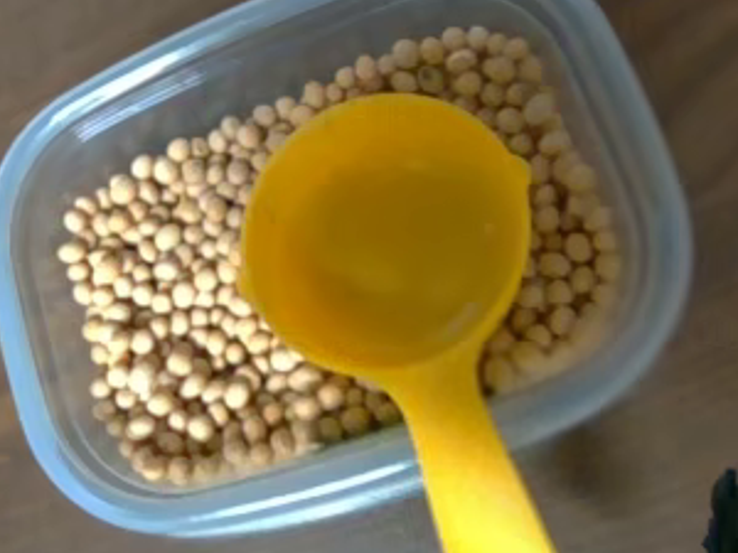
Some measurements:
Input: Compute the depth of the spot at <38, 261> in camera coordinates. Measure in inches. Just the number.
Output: 7.9
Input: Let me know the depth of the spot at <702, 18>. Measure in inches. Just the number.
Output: 10.0
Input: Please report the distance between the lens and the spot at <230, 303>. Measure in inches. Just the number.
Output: 8.3
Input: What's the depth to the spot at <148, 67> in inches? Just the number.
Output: 7.6
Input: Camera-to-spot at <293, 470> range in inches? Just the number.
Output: 7.0
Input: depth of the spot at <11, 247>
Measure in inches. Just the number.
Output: 7.7
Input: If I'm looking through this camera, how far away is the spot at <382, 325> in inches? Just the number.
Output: 7.3
